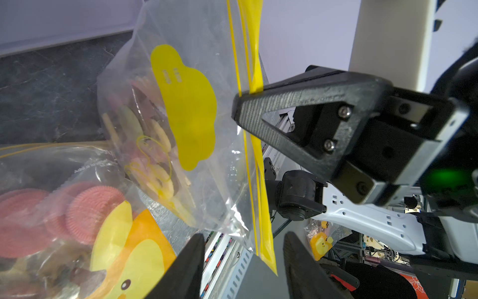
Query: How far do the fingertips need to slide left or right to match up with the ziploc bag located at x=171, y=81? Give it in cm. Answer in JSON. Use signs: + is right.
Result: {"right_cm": -4.6}
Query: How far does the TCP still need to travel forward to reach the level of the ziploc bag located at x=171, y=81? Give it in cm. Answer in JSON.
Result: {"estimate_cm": 5.5}
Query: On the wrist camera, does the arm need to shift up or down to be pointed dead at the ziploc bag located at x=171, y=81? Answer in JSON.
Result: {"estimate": "up"}
